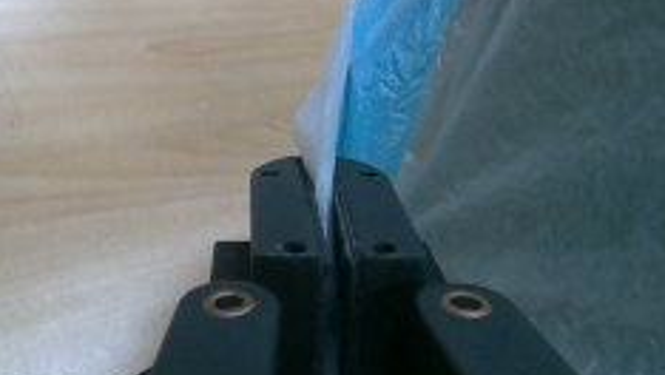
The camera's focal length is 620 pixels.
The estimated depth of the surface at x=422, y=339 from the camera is 7.7 centimetres.
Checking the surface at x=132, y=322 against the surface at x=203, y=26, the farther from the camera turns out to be the surface at x=203, y=26.
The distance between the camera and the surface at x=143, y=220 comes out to 22.8 centimetres.
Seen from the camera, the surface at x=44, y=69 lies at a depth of 24.8 centimetres.
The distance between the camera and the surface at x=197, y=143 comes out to 26.3 centimetres.
